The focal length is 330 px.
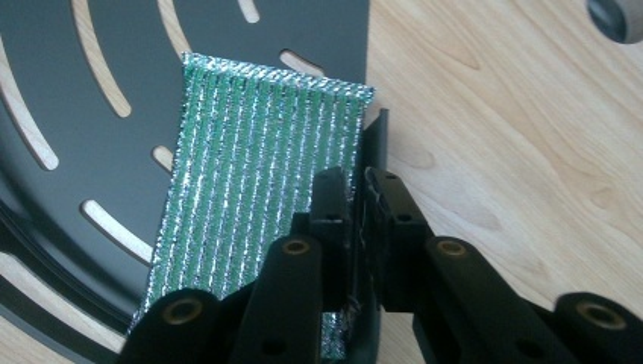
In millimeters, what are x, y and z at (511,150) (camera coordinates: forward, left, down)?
(187, -109, -18)

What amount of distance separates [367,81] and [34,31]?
16.6 centimetres

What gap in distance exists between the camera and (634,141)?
0.199m

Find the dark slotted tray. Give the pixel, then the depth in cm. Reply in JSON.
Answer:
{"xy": [114, 152], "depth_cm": 15.7}

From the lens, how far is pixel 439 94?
7.26 inches

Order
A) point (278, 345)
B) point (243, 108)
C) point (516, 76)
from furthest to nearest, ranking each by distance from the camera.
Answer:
1. point (516, 76)
2. point (243, 108)
3. point (278, 345)

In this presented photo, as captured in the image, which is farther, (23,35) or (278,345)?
(23,35)

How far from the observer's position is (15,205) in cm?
14.8

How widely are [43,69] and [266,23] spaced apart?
0.110 meters

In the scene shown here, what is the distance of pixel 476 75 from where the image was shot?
189mm

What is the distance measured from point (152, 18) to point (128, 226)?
0.105 m

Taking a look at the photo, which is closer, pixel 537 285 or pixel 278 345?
pixel 278 345

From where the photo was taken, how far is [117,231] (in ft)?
0.504

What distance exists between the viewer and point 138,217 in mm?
156

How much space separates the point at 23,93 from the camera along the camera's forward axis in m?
0.155

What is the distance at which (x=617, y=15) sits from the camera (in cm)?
21.8

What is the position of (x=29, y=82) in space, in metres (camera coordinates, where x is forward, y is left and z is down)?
(0.156, 0.138, -0.048)
